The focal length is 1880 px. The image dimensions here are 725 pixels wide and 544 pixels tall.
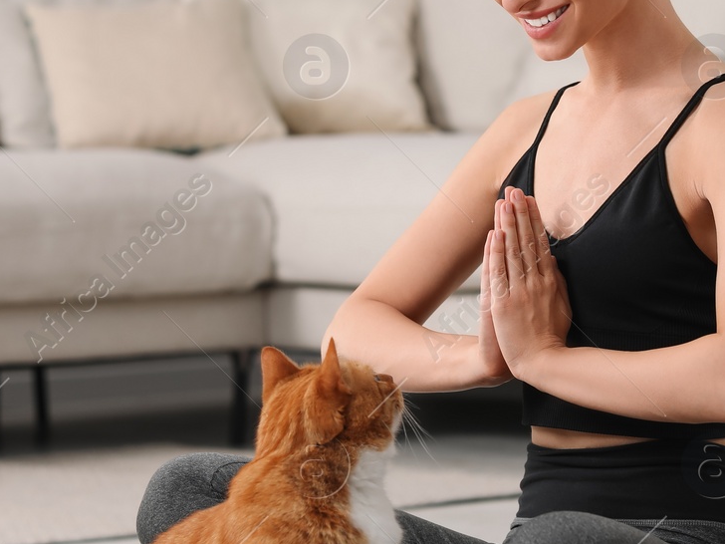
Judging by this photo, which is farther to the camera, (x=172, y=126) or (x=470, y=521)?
(x=172, y=126)

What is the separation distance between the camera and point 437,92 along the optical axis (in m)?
4.42

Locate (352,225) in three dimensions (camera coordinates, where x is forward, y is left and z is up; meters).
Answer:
(3.57, 0.02, 0.09)

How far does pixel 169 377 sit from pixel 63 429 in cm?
68

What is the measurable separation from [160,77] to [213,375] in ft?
3.38

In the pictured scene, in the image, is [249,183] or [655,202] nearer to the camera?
[655,202]

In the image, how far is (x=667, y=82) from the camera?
1.65 m

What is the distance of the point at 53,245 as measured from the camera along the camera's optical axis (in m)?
3.51

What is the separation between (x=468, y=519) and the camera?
2894 millimetres

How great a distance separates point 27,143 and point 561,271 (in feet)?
9.08

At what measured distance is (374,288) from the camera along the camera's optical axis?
180cm

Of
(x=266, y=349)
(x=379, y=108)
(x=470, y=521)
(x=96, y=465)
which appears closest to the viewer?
(x=266, y=349)

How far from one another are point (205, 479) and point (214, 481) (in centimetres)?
1

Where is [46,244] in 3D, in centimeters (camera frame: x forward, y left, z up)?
(350, 58, 5)

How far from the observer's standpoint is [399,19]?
4.42 meters

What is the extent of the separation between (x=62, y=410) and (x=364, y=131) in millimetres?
1034

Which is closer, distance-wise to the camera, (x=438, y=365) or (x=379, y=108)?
(x=438, y=365)

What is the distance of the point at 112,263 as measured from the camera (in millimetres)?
3556

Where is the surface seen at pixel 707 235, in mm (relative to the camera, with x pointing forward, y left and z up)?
(1583, -294, 31)

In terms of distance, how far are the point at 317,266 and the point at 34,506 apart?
30.8 inches

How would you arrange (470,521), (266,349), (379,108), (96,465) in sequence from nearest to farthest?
(266,349)
(470,521)
(96,465)
(379,108)

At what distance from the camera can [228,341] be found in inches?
148

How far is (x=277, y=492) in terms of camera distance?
1.46 m
